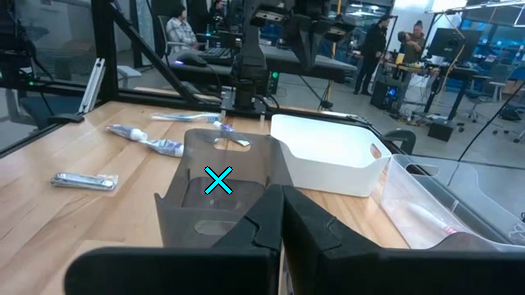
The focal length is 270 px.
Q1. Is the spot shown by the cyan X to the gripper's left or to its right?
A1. Left

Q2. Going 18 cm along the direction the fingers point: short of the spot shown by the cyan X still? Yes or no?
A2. Yes

